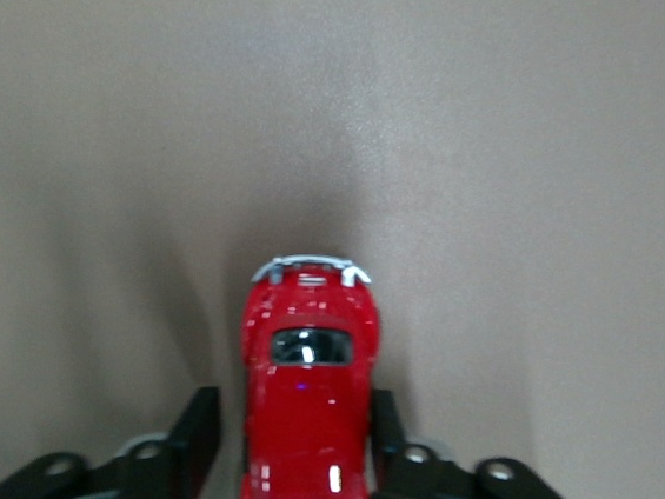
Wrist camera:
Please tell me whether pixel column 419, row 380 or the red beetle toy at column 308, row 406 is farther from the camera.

Pixel column 419, row 380

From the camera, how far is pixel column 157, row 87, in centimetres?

Roughly 15.2 cm

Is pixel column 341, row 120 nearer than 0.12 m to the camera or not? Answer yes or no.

No

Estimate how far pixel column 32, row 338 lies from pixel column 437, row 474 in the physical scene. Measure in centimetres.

Roughly 14.2 cm

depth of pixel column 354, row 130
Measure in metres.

Roughly 0.159 m

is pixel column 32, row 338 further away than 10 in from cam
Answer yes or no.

No

